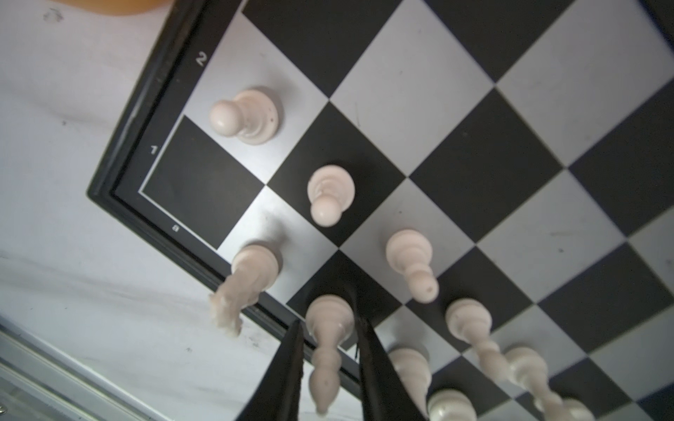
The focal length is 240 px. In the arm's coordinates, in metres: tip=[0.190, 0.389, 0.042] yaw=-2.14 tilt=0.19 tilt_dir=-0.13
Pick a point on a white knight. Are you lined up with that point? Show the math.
White knight: pixel (248, 277)
Spot straight below the gripper: (325, 333)
Error right in the image: about -0.026 m
Error up in the image: about 0.029 m
Image right, in the arm's axes = (cos(yaw), sin(yaw)) = (cos(-2.14), sin(-2.14)) = (-0.539, -0.842)
Image up, in the arm's axes = (-sin(yaw), cos(yaw)) = (0.842, -0.539)
Move = error right * image right + error up * image up = -0.026 * (-0.539, -0.842) + 0.029 * (0.842, -0.539) = (0.038, 0.006) m
Target = tip + move = (0.190, 0.389) + (0.038, 0.006) = (0.228, 0.395) m
Distance to move = sqrt(0.038^2 + 0.006^2) = 0.038 m
Lined up (within 0.02 m)? 0.038 >= 0.02, so no
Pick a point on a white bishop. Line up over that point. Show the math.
White bishop: pixel (328, 328)
Spot straight below the gripper: (325, 333)
Error right in the image: about 0.002 m
Error up in the image: about 0.007 m
Image right, in the arm's axes = (cos(yaw), sin(yaw)) = (cos(-2.14), sin(-2.14)) = (-0.539, -0.842)
Image up, in the arm's axes = (-sin(yaw), cos(yaw)) = (0.842, -0.539)
Move = error right * image right + error up * image up = 0.002 * (-0.539, -0.842) + 0.007 * (0.842, -0.539) = (0.005, -0.005) m
Target = tip + move = (0.190, 0.389) + (0.005, -0.005) = (0.195, 0.384) m
Distance to move = sqrt(0.005^2 + (-0.005)^2) = 0.007 m
Lined up before the move (within 0.02 m)? 0.007 < 0.02, so yes
